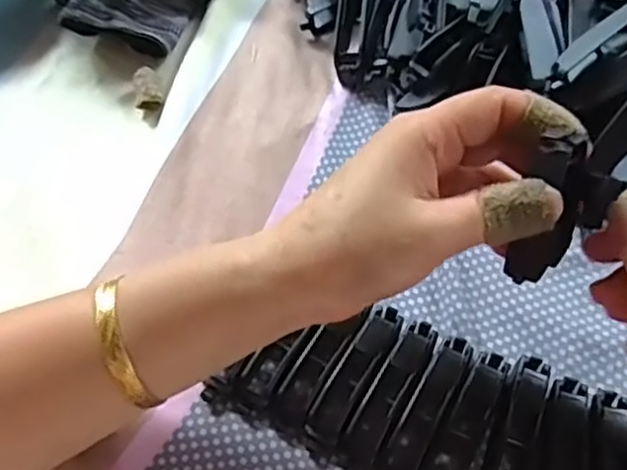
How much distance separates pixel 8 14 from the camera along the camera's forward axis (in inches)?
19.09

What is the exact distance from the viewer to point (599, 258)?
271 mm

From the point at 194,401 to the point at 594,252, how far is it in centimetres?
19.2

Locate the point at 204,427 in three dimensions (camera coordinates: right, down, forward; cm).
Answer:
(-5.0, 8.9, 32.5)

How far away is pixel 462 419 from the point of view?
32.0 centimetres

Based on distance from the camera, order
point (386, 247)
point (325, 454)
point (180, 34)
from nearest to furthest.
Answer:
point (386, 247) < point (325, 454) < point (180, 34)

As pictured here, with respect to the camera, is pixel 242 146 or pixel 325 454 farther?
pixel 242 146

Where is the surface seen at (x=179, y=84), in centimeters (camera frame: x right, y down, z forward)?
(-8.2, -9.2, 43.0)

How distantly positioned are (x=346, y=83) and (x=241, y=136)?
0.07m

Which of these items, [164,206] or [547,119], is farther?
[164,206]

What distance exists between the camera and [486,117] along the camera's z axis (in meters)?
0.26

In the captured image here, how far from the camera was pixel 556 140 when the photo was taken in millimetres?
245

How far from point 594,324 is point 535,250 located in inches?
3.56

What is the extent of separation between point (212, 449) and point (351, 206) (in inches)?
5.66

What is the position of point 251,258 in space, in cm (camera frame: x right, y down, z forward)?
(-2.2, 0.8, 25.2)

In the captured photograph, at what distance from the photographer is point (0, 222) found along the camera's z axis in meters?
0.39

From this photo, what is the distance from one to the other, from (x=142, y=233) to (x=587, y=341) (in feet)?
0.78

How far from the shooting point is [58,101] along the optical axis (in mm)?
440

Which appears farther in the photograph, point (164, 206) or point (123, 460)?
point (164, 206)

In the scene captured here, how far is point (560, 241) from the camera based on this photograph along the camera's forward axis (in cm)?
27.3

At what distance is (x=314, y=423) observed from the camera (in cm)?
32.2

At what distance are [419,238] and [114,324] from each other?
118 millimetres

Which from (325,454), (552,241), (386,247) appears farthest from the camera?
(325,454)
